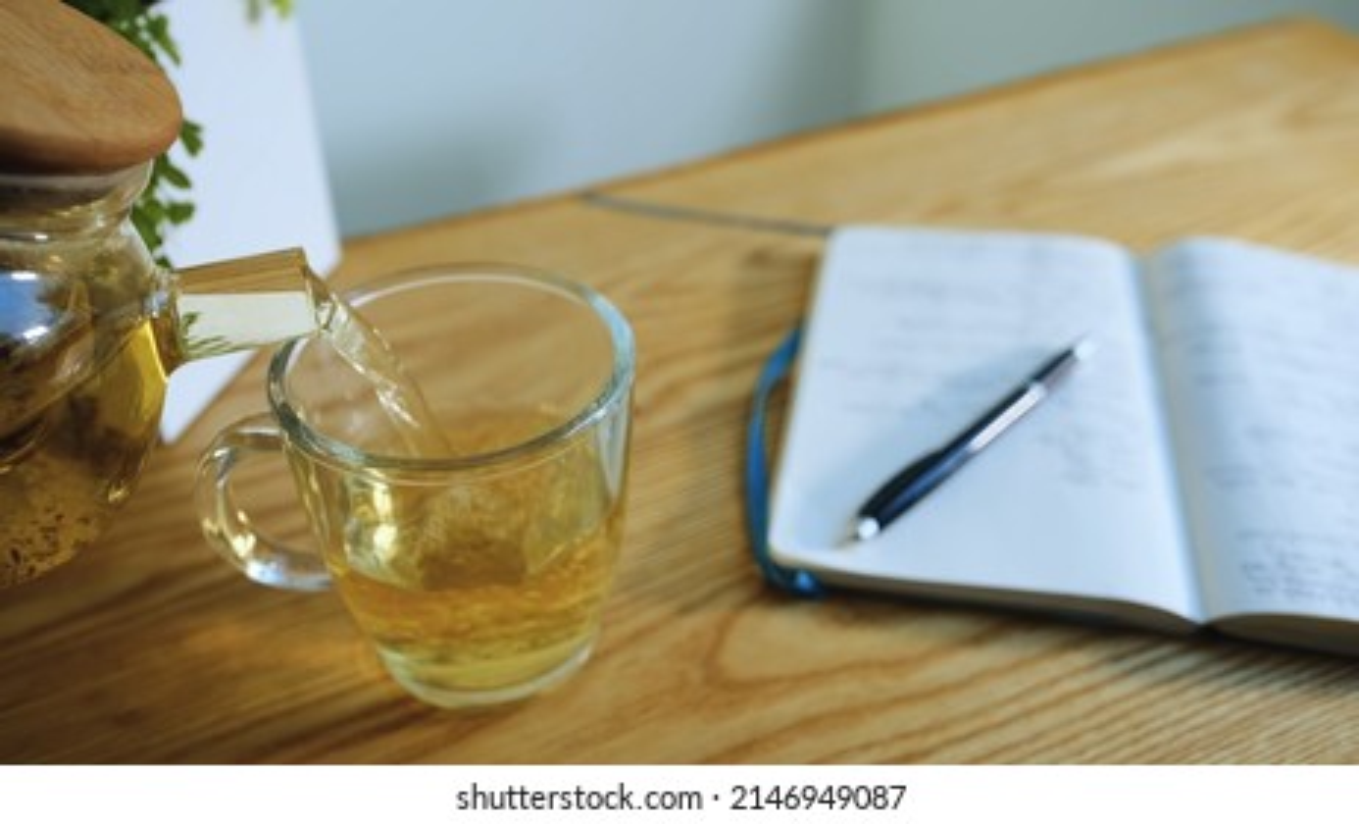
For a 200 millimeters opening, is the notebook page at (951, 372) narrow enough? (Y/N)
Y.
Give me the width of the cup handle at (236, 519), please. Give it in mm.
28 millimeters.
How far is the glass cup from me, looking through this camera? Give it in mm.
536 millimeters.
